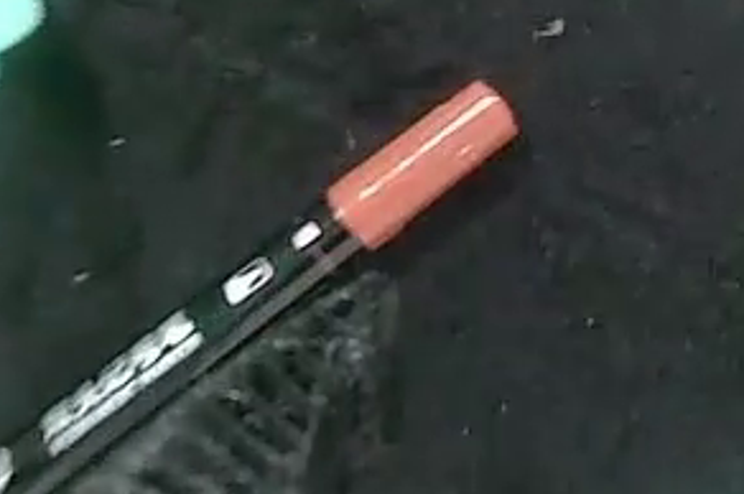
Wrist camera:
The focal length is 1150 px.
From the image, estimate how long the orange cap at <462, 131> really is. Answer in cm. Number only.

2.7

